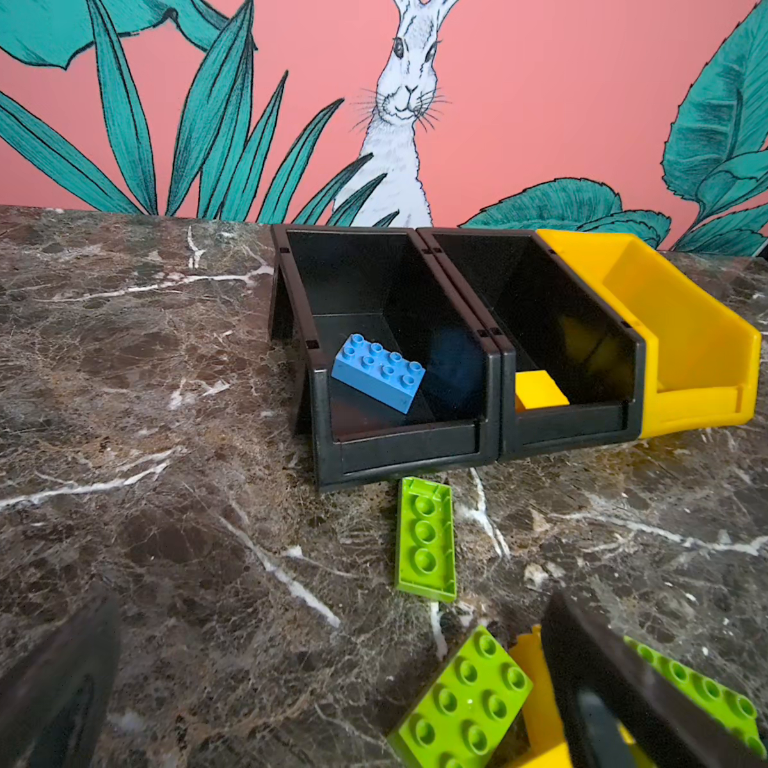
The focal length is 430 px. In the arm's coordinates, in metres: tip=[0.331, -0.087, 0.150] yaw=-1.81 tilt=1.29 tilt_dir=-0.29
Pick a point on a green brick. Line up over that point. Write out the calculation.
Green brick: pixel (733, 705)
Spot straight below the gripper: (268, 742)
Error right in the image ≈ 0.231 m
Error up in the image ≈ 0.015 m
Image right, in the arm's axes = (cos(yaw), sin(yaw)) = (cos(-1.81), sin(-1.81)) = (-0.237, -0.972)
Image up, in the arm's axes = (-sin(yaw), cos(yaw)) = (0.972, -0.237)
Move = error right * image right + error up * image up = 0.231 * (-0.237, -0.972) + 0.015 * (0.972, -0.237) = (-0.040, -0.228) m
New position = tip + move = (0.331, -0.087) + (-0.040, -0.228) = (0.291, -0.315) m
Distance to move = sqrt((-0.040)^2 + (-0.228)^2) = 0.231 m
Already lined up (within 0.02 m)? 0.231 >= 0.02, so no
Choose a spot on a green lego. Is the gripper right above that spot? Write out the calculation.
Green lego: pixel (425, 574)
Spot straight below the gripper: (268, 742)
Error right in the image ≈ 0.078 m
Error up in the image ≈ 0.067 m
Image right, in the arm's axes = (cos(yaw), sin(yaw)) = (cos(-1.81), sin(-1.81)) = (-0.237, -0.972)
Image up, in the arm's axes = (-sin(yaw), cos(yaw)) = (0.972, -0.237)
Move = error right * image right + error up * image up = 0.078 * (-0.237, -0.972) + 0.067 * (0.972, -0.237) = (0.047, -0.092) m
New position = tip + move = (0.331, -0.087) + (0.047, -0.092) = (0.378, -0.179) m
Distance to move = sqrt(0.047^2 + (-0.092)^2) = 0.103 m
Lined up (within 0.02 m)? 0.103 >= 0.02, so no
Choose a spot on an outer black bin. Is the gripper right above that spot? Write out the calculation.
Outer black bin: pixel (358, 281)
Spot straight below the gripper: (268, 742)
Error right in the image ≈ 0.047 m
Error up in the image ≈ 0.283 m
Image right, in the arm's axes = (cos(yaw), sin(yaw)) = (cos(-1.81), sin(-1.81)) = (-0.237, -0.972)
Image up, in the arm's axes = (-sin(yaw), cos(yaw)) = (0.972, -0.237)
Move = error right * image right + error up * image up = 0.047 * (-0.237, -0.972) + 0.283 * (0.972, -0.237) = (0.264, -0.113) m
New position = tip + move = (0.331, -0.087) + (0.264, -0.113) = (0.595, -0.200) m
Distance to move = sqrt(0.264^2 + (-0.113)^2) = 0.287 m
Lined up (within 0.02 m)? 0.287 >= 0.02, so no
